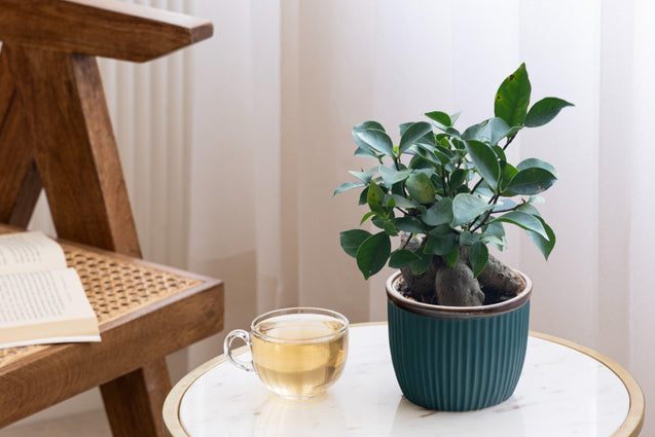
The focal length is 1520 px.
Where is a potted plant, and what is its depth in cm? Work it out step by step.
Location: (451, 246)
Opposite edges: (448, 409), (455, 116)
Apparent span = √((455 - 448)² + (409 - 116)²) = 293 px
Physical span ≈ 26.8 cm
Depth = focal length × physical span / apparent span = 1520 × 26.8 / 293 = 139.0 cm
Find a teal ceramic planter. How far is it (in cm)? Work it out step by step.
Location: (458, 350)
Opposite edges: (391, 350), (525, 351)
Apparent span = √((525 - 391)² + (351 - 350)²) = 134 px
Physical span ≈ 12.3 cm
Depth = focal length × physical span / apparent span = 1520 × 12.3 / 134 = 139.5 cm
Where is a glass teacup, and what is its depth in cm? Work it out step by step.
Location: (294, 350)
Opposite edges: (225, 353), (347, 348)
Apparent span = √((347 - 225)² + (353 - 348)²) = 122 px
Physical span ≈ 11.3 cm
Depth = focal length × physical span / apparent span = 1520 × 11.3 / 122 = 140.8 cm
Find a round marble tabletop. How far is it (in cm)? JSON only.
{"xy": [406, 435], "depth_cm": 136.8}
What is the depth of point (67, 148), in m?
1.888
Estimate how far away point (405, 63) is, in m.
2.012
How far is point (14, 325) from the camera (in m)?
1.619
